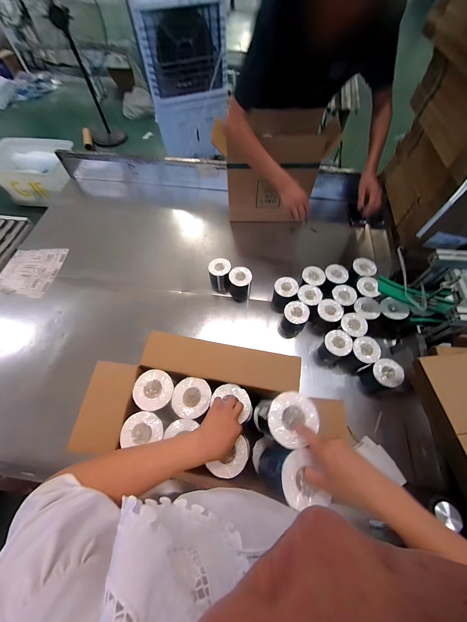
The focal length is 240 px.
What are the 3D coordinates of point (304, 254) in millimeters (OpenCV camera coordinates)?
(544, -433, 1818)

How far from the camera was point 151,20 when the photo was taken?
155.6cm

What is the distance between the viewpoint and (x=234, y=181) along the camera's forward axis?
3.413 ft

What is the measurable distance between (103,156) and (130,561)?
1627 mm

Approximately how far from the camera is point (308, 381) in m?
0.916

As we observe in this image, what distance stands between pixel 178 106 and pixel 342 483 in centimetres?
259.0

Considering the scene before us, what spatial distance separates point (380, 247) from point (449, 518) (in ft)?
3.150

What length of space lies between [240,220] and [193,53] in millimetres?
1582

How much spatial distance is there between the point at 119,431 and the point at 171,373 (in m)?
0.162

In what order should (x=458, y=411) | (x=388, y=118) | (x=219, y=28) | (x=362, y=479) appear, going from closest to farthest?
(x=362, y=479)
(x=388, y=118)
(x=458, y=411)
(x=219, y=28)

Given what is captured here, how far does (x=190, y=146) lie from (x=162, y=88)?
0.462 meters

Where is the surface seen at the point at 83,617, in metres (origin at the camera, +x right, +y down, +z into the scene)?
(-0.100, 0.205, 0.158)

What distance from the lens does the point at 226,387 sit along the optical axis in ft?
1.846

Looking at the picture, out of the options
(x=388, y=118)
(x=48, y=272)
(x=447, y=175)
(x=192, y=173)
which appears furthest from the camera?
(x=192, y=173)

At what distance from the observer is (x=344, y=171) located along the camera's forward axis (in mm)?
1118

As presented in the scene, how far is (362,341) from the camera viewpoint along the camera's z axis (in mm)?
838

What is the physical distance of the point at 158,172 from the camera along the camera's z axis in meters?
1.306

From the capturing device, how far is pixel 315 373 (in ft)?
2.994

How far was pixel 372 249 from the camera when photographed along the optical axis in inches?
45.34

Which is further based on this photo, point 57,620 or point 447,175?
point 447,175

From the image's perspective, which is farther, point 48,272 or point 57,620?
point 48,272

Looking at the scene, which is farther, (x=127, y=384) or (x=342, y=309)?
(x=342, y=309)

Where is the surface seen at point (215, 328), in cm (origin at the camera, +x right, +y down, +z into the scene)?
(-7.3, 7.5, 99.1)
